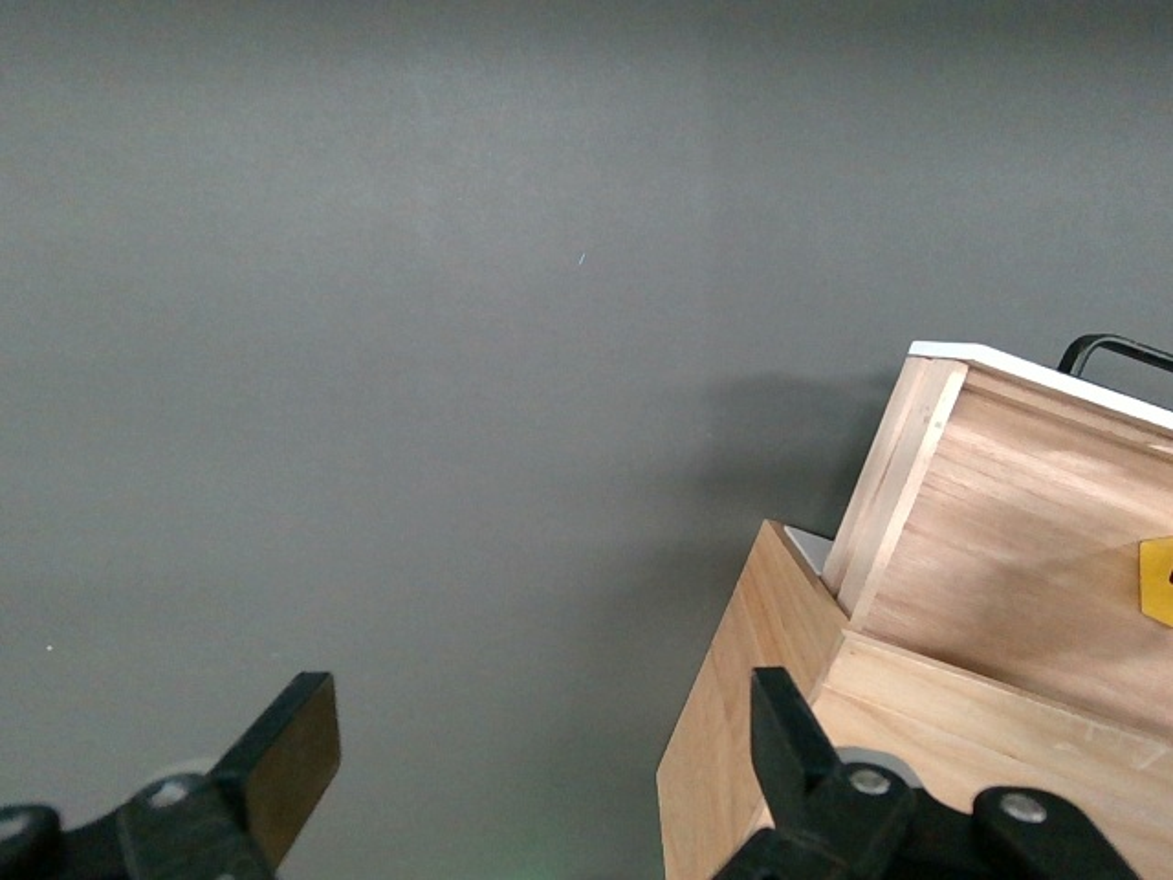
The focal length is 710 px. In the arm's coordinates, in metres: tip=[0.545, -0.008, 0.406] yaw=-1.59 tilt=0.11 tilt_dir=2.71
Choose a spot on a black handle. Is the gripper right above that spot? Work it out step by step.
Black handle: at (1082, 349)
Spot straight below the gripper: (601, 429)
Error right in the image ≈ 0.281 m
Error up in the image ≈ 0.068 m
Image right, in the arm's axes = (cos(yaw), sin(yaw)) = (cos(-1.59), sin(-1.59)) = (-0.019, -1.000)
Image up, in the arm's axes = (-sin(yaw), cos(yaw)) = (1.000, -0.019)
Move = error right × image right + error up × image up = 0.281 × (-0.019, -1.000) + 0.068 × (1.000, -0.019) = (0.063, -0.282) m
Target = tip + move = (0.545, -0.008) + (0.063, -0.282) = (0.608, -0.290) m
Distance to move = √(0.063² + (-0.282)²) = 0.289 m
Lined up (within 0.02 m)? 0.289 ≥ 0.02, so no
